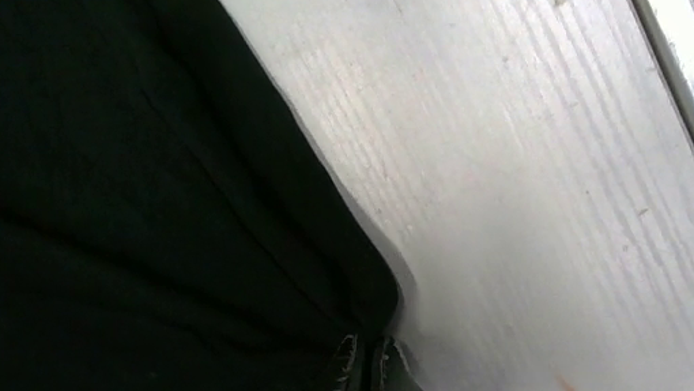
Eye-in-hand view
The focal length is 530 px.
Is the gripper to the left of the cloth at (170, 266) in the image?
no
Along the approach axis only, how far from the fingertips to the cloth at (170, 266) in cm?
2.5
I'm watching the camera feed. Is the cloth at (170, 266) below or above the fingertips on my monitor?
above
